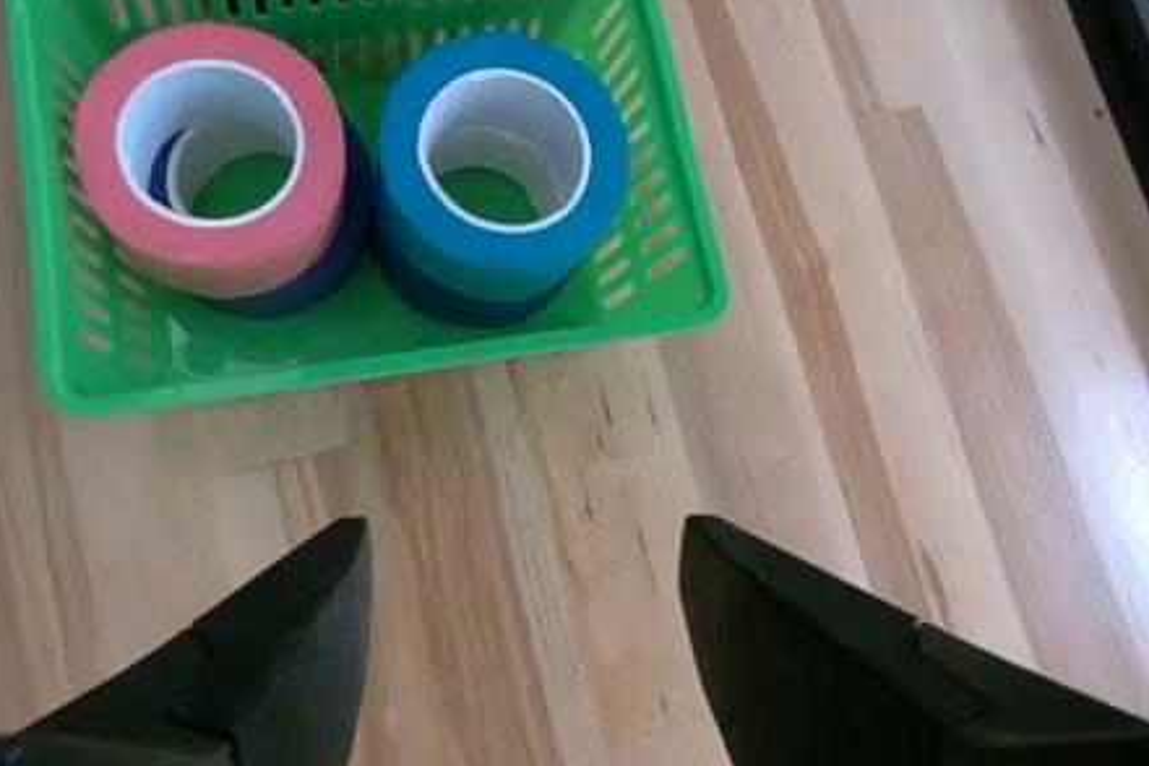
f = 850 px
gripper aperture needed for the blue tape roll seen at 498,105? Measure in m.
0.058 metres
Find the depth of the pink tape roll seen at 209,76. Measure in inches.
7.8 inches
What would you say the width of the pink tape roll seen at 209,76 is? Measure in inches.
2.3 inches
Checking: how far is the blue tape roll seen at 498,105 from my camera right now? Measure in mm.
213 millimetres
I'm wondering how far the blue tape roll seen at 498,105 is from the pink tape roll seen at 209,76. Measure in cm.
7.0 centimetres
